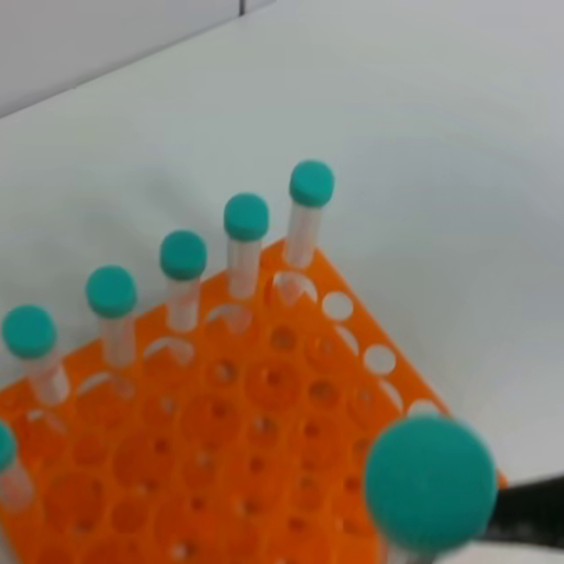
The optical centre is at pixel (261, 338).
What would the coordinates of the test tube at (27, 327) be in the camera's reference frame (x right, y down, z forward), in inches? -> (-3.7, -0.2, 13.3)
